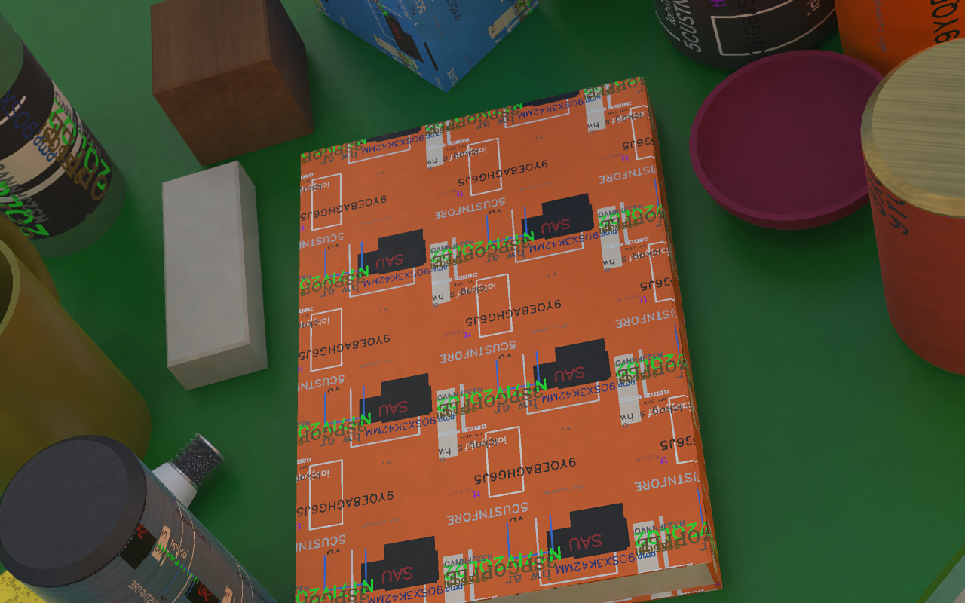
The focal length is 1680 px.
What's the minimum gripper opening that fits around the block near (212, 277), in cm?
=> roughly 4.1 centimetres
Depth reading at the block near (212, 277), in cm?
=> roughly 71.1 centimetres
